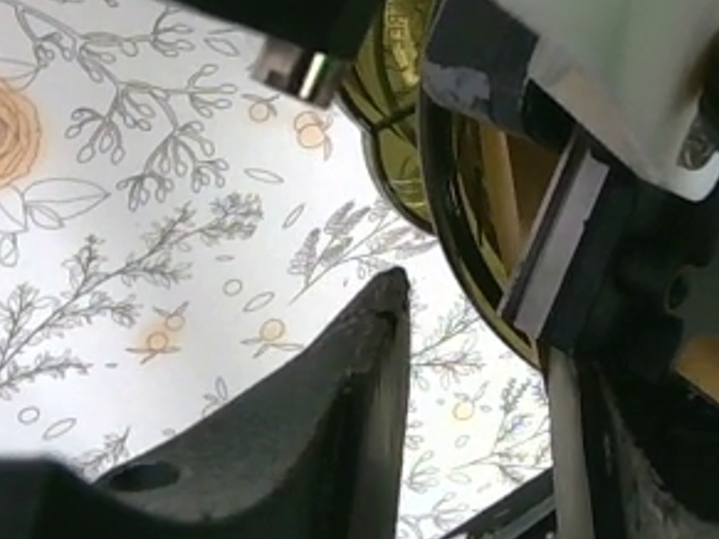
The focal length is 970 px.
Can you see whether the point at (310, 374) or the point at (132, 189) is farther from the camera?
(A) the point at (132, 189)
(B) the point at (310, 374)
(A) the point at (132, 189)
Can you see whether the point at (3, 60) or the point at (549, 300) is farther from the camera?
(A) the point at (549, 300)
(B) the point at (3, 60)
(B) the point at (3, 60)
Can you see whether the point at (500, 243) or the point at (305, 369) is farther from the camera?
(A) the point at (500, 243)
(B) the point at (305, 369)
(A) the point at (500, 243)
What's the camera depth reading for the point at (549, 213)?
(A) 184 millimeters
(B) 99 millimeters
(B) 99 millimeters
I need the actual distance from the point at (549, 300) to the point at (500, 243), not the on-screen one.
(A) 132 millimeters
(B) 77 millimeters
(C) 45 millimeters
(C) 45 millimeters
